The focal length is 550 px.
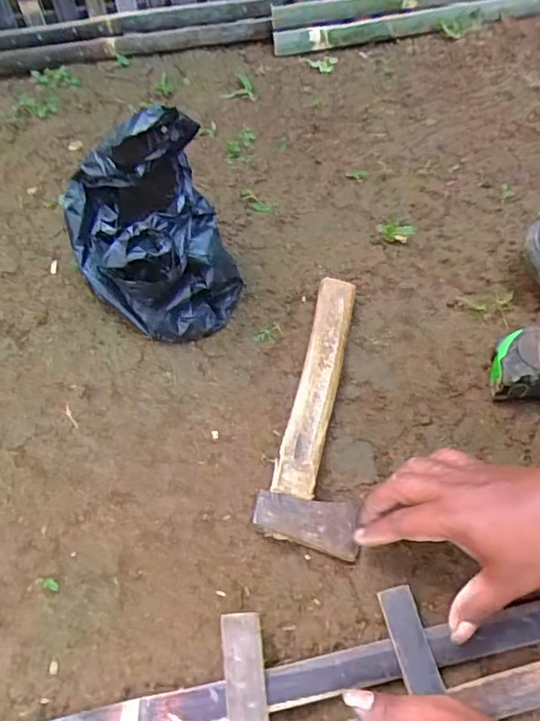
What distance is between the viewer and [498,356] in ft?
1.689

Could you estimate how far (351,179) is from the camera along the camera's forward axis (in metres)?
0.700

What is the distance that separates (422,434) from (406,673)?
0.197 m

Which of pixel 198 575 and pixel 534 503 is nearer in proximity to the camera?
pixel 534 503

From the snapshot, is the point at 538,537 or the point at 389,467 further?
the point at 389,467

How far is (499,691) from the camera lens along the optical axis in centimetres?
38.5

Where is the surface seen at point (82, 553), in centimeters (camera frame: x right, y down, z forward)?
(-15.5, 16.0, 45.4)

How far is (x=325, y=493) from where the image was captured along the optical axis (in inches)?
18.78

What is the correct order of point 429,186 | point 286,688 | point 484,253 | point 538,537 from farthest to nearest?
point 429,186
point 484,253
point 286,688
point 538,537

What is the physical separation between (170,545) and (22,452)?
16.6 centimetres

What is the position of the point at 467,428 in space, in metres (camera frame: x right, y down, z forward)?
(0.182, 0.063, 0.503)

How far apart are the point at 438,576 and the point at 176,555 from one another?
0.698ft

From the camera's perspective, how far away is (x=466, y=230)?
2.096 ft

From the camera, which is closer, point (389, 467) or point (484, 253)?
point (389, 467)

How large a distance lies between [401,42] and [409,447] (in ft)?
2.342

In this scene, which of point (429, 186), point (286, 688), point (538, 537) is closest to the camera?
point (538, 537)

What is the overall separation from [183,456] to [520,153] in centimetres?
58.5

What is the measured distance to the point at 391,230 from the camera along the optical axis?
2.069 feet

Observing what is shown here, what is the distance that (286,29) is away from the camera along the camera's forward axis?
0.862 m

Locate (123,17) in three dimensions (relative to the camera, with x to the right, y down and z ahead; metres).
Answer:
(-0.227, -0.531, 0.848)

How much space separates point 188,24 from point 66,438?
2.322 ft

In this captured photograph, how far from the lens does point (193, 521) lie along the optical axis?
464 millimetres

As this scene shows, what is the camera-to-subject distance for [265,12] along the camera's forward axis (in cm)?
87.0
